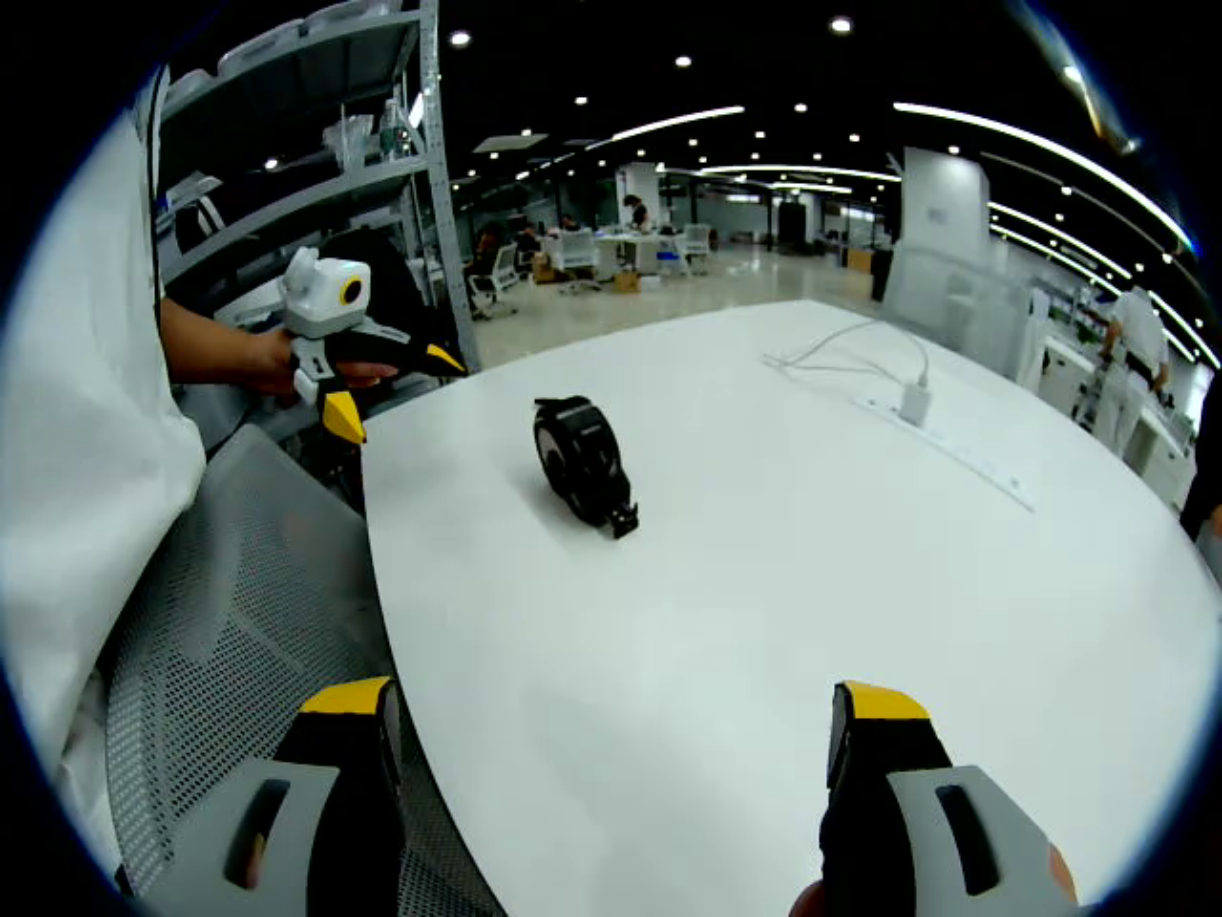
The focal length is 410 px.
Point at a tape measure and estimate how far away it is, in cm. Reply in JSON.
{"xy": [575, 440], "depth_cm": 28.7}
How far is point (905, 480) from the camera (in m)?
0.33
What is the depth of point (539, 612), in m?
0.26
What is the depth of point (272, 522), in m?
0.23
